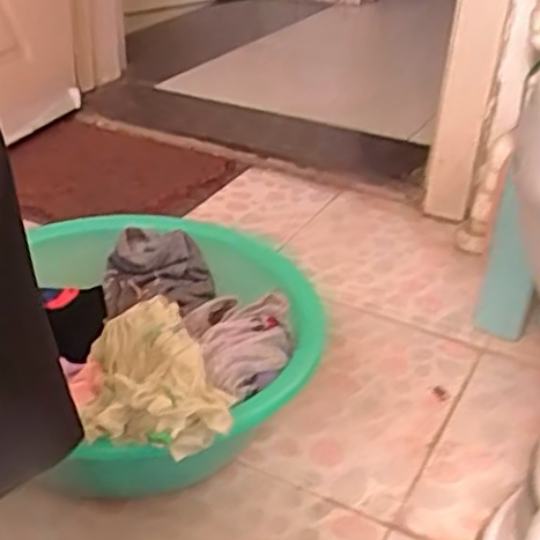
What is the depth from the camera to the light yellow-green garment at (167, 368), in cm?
61.0
